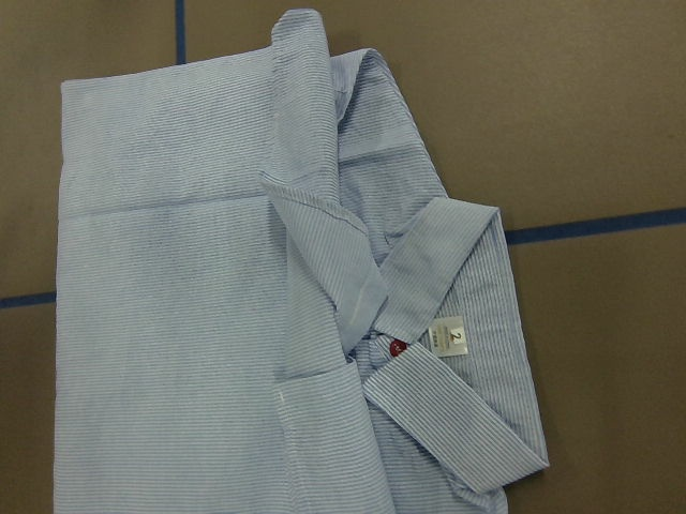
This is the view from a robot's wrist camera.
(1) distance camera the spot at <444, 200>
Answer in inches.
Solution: I'd say 13.3 inches.
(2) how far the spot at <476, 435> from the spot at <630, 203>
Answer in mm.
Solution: Estimated: 176 millimeters.
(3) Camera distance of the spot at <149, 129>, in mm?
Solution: About 435 millimeters from the camera.
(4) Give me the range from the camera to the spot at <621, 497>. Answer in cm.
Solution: About 29.0 centimeters.
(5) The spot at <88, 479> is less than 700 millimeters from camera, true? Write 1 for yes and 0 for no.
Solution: 1
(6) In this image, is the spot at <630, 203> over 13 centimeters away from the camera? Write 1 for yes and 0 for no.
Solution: 1
